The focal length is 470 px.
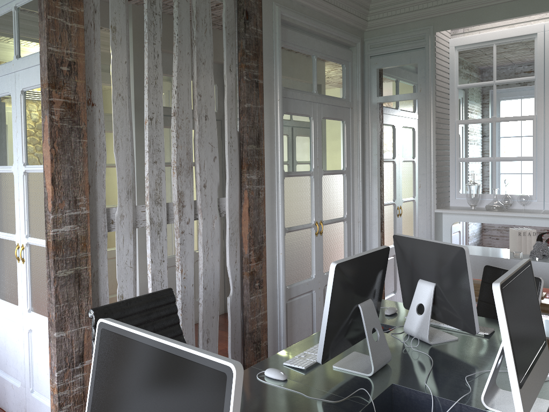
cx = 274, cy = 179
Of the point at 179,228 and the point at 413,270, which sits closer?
the point at 413,270

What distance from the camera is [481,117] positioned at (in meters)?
4.03

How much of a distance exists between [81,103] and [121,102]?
9.7 inches

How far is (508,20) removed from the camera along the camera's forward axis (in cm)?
388

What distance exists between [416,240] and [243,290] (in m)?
1.25

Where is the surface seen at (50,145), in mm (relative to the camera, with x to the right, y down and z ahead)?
(-976, -147, 2070)

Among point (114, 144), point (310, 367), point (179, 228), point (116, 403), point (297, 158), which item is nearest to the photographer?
point (116, 403)

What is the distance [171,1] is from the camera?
13.2ft

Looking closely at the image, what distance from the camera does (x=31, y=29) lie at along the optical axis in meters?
2.75

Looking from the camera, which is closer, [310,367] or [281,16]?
[310,367]

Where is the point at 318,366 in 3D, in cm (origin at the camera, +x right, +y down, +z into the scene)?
(19, 80, 203)

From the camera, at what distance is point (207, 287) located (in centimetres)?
287

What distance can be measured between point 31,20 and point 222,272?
10.3 feet

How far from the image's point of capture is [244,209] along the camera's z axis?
3.10 m

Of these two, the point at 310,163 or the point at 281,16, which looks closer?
the point at 281,16

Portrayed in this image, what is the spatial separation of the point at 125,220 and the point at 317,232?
5.78 feet

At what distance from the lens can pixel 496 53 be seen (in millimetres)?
3933

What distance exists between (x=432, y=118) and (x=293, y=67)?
49.8 inches

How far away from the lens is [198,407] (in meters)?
0.95

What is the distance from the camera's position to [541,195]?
3739 millimetres

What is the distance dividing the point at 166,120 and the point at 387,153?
7.26ft

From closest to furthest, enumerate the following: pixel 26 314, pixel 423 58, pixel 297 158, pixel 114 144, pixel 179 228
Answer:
pixel 114 144 → pixel 179 228 → pixel 26 314 → pixel 297 158 → pixel 423 58

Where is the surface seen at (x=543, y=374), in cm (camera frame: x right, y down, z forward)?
(96, 70, 170)
